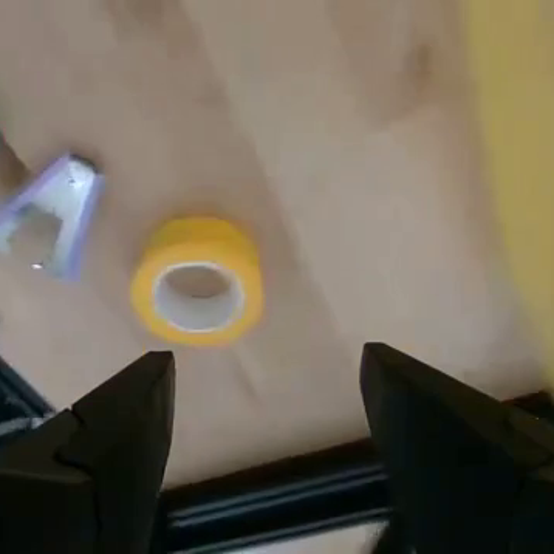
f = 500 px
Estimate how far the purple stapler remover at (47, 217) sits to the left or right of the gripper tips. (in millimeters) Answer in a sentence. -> Lining my fingers up with the purple stapler remover at (47, 217) takes a sideways move of 88 mm to the left.
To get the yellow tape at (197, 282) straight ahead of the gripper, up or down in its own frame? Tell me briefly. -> It's down.
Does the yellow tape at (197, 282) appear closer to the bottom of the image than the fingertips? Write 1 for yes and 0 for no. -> 0.
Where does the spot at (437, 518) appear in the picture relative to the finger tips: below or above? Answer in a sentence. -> In the picture, the spot at (437, 518) is below the finger tips.
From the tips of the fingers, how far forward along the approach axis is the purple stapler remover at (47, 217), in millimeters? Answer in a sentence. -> Along the tool axis, the purple stapler remover at (47, 217) sits beyond the tool tip by 123 mm.
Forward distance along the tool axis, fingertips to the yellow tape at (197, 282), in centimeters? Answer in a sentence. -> Measured along the approach axis, the fingertips are short of the yellow tape at (197, 282) by 14.5 cm.
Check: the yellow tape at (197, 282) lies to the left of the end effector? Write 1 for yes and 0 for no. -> 1
